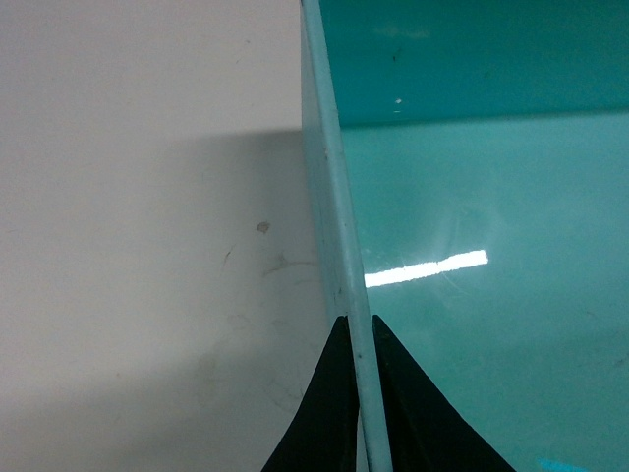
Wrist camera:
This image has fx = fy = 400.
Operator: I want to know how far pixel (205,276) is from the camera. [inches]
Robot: About 6.4 inches.
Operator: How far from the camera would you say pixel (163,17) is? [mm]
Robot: 198 millimeters.
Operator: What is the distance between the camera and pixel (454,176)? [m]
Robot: Estimated at 0.191 meters.
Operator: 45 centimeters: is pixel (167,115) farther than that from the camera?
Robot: No
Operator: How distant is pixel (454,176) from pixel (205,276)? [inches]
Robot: They're about 4.9 inches apart.
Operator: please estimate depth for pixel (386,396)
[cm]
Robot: About 7.7 centimeters.
